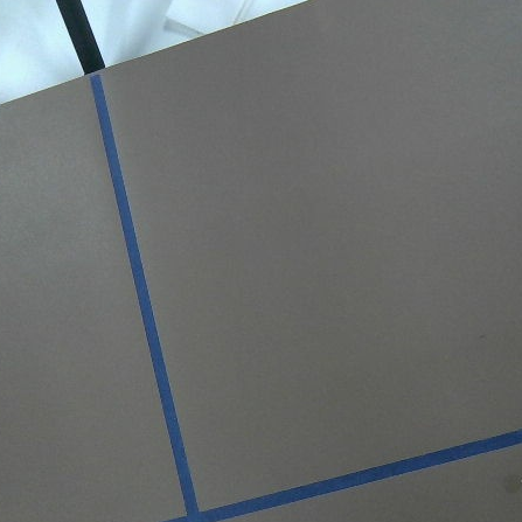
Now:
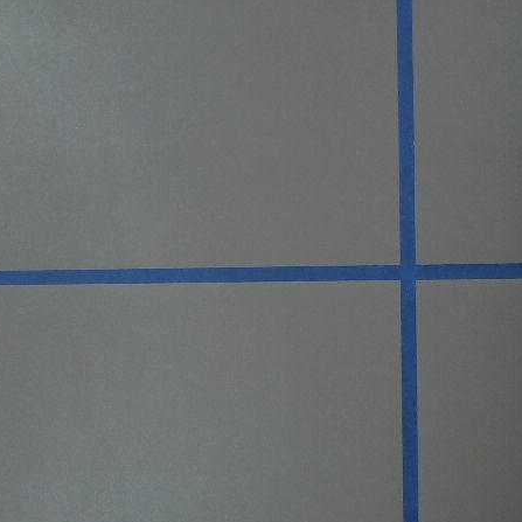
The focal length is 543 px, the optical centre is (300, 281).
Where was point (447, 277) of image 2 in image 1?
[227, 515]
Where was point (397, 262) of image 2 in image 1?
[184, 513]
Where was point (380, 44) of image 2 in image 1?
[137, 343]
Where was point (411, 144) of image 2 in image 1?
[176, 414]
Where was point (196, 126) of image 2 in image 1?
[15, 437]
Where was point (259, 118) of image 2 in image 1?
[61, 420]
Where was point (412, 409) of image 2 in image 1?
out of view
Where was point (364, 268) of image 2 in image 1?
out of view
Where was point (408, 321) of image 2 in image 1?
out of view
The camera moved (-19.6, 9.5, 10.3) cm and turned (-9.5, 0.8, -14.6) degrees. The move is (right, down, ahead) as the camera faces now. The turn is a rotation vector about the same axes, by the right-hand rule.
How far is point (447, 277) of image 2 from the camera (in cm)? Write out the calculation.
Match in image 1: (227, 515)
Lens distortion: small
Without the rotation = (227, 515) rotated by (9.5, -0.8, 14.6) degrees = (180, 391)
Disparity in x = 180 − 447 = -267 px
Pixels from centre = 180 − 300 = -120 px
Depth = (focal length × move right − pixels from centre × move ahead) ÷ disparity = (543 × (-19.6) − (-120) × 10.3) ÷ (-267) = (-10642.8 − (-1236)) ÷ (-267) = -9406.8 ÷ (-267) = 35.2 cm
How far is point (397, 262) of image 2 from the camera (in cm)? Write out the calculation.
Match in image 1: (184, 513)
Lens distortion: small
Without the rotation = (184, 513) rotated by (9.5, -0.8, 14.6) degrees = (141, 379)
Disparity in x = 141 − 397 = -256 px
Pixels from centre = 141 − 300 = -159 px
Depth = (focal length × move right − pixels from centre × move ahead) ÷ disparity = (543 × (-19.6) − (-159) × 10.3) ÷ (-256) = (-10642.8 − (-1637.7)) ÷ (-256) = -9005.1 ÷ (-256) = 35.2 cm
